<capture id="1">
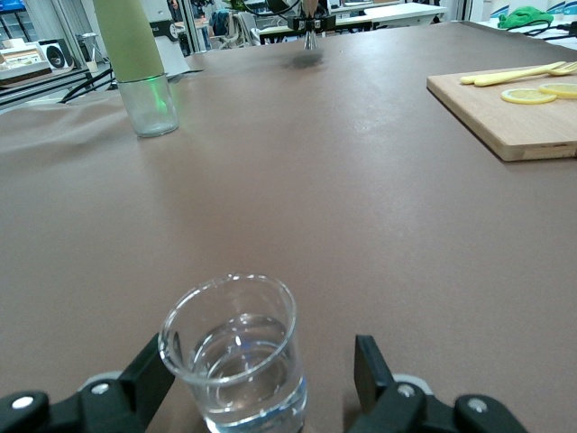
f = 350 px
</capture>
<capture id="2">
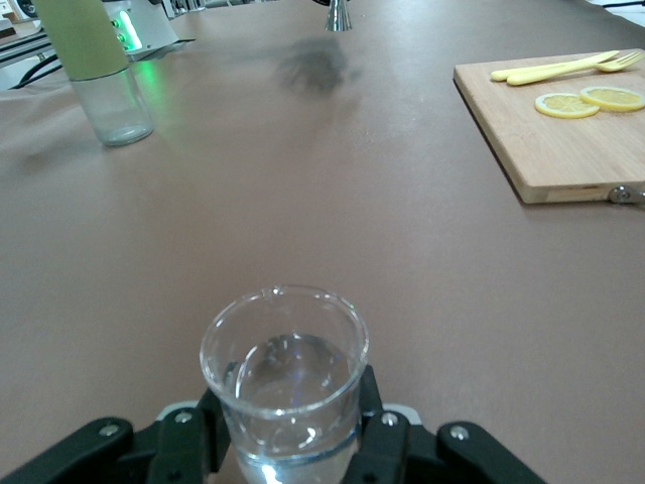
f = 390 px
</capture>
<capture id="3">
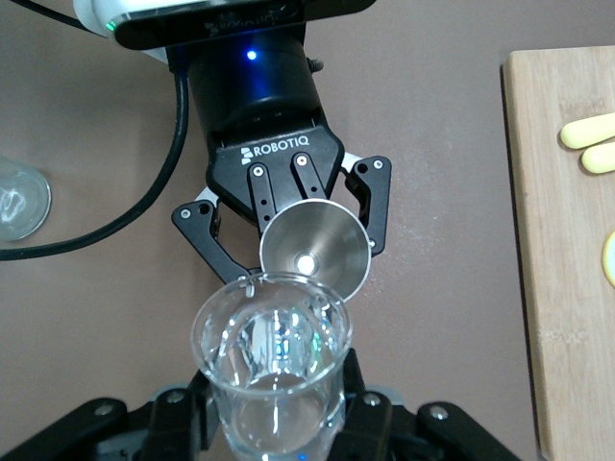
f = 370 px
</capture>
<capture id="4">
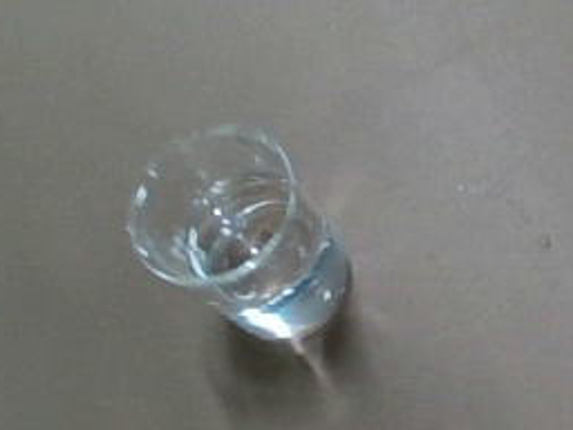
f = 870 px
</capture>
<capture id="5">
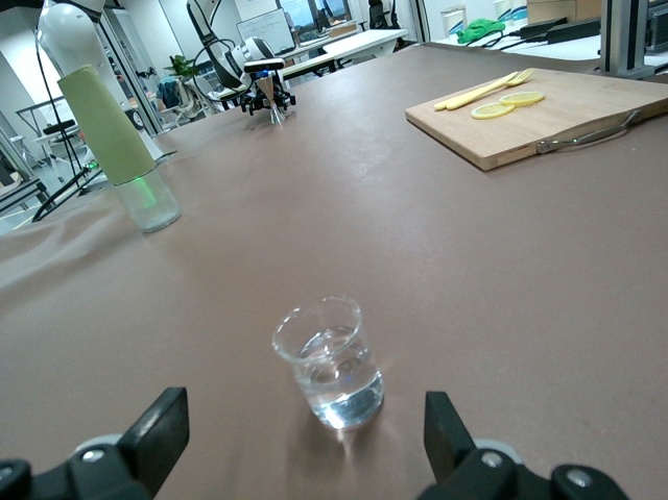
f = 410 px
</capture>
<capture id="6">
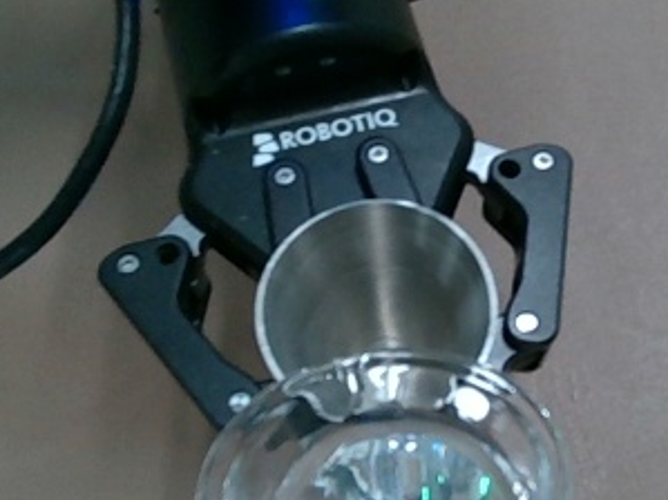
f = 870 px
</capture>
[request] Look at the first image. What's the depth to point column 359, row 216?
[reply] Roughly 10.9 inches from the viewpoint.
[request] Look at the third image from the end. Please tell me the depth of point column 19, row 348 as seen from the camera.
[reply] It's roughly 12.4 inches from the lens.
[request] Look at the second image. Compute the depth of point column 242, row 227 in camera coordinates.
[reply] Around 12.8 inches.
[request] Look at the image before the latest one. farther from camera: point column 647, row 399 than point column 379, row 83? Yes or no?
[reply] no
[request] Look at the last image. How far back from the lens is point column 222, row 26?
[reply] 9.0 inches, roughly.
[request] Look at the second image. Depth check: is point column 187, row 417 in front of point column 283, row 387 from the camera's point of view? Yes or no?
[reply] yes
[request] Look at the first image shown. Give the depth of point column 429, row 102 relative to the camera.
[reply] Roughly 20.4 inches.
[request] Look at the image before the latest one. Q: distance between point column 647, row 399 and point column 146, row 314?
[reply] I get 15.6 inches.
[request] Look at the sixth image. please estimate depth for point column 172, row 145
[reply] Roughly 15.2 inches.
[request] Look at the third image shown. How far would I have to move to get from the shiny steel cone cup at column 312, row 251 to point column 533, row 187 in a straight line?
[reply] roughly 8.2 inches
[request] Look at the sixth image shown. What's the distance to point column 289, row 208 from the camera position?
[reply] I'd say 8.7 inches.
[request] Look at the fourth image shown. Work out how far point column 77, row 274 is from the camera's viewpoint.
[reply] I'd say 12.6 inches.
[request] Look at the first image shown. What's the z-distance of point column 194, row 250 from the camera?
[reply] Maybe 10.4 inches.
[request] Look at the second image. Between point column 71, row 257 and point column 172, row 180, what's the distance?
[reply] About 4.9 inches, straight-line.
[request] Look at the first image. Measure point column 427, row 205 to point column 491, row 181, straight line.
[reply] Roughly 2.7 inches.
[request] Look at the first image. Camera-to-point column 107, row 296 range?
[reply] Estimated at 9.0 inches.
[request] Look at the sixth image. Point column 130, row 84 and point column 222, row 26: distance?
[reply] It comes to 1.2 inches.
